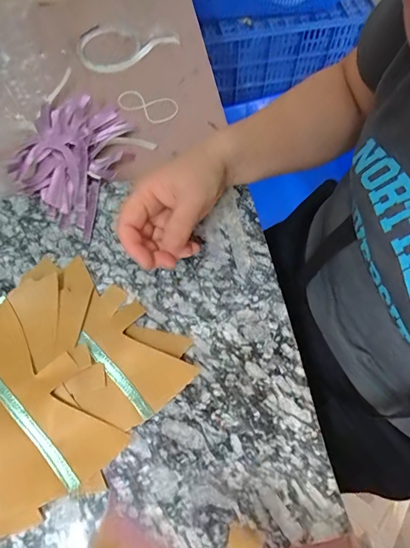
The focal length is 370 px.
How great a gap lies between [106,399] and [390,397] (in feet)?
0.840

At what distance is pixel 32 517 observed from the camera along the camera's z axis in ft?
0.888

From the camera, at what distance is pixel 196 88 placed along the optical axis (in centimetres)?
48.0

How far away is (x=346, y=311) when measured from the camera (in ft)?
1.182

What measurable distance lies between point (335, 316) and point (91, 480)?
25.9 cm

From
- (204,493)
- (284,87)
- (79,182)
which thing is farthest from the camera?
(284,87)

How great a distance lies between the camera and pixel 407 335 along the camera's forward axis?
0.283 meters

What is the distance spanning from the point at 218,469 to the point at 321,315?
0.180m

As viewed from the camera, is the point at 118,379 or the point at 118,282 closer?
the point at 118,379

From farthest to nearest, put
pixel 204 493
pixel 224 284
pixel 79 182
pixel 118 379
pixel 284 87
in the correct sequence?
pixel 284 87 > pixel 79 182 > pixel 224 284 > pixel 118 379 > pixel 204 493

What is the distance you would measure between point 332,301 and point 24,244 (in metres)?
0.313

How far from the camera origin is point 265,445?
0.297 meters

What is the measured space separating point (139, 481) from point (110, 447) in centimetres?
3.4

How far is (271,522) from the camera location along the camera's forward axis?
0.899ft

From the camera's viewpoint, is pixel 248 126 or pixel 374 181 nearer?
pixel 374 181

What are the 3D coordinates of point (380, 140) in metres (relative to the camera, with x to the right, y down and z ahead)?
(0.136, -0.103, 0.288)

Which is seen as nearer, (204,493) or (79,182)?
(204,493)

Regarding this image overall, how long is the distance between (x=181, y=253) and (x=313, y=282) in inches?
5.76

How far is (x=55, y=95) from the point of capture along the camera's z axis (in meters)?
0.454

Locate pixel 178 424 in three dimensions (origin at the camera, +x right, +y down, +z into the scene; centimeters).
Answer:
(-2.2, 12.2, 30.3)

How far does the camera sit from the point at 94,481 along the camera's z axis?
0.280m

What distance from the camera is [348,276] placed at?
354 millimetres

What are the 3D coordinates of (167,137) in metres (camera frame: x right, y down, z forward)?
(-0.045, -0.164, 0.450)
